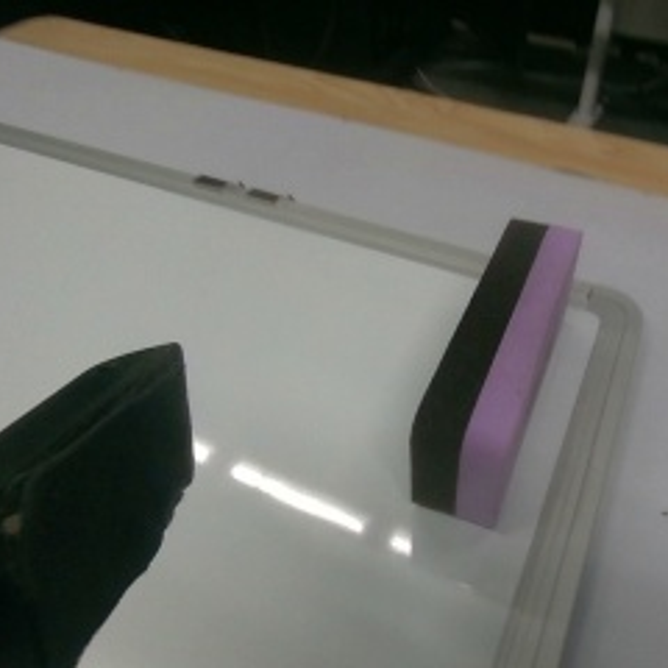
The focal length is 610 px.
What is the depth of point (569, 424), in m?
0.228
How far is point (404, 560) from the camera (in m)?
0.193
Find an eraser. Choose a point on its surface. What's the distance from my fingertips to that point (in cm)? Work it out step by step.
Where the fingertips would meet: pixel (469, 368), depth ~ 11.2 cm
Eraser: pixel (482, 391), depth ~ 17.7 cm
Forward = object depth - fingertip depth = 17.7 - 11.2 = 6.5 cm
Right of the fingertips ~ 0.9 cm
Down from the fingertips ~ 1.0 cm
Total distance = sqrt(forward**2 + right**2 + down**2) = sqrt(6.5**2 + 0.9**2 + 1.0**2) = 6.6 cm
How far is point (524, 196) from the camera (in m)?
0.346
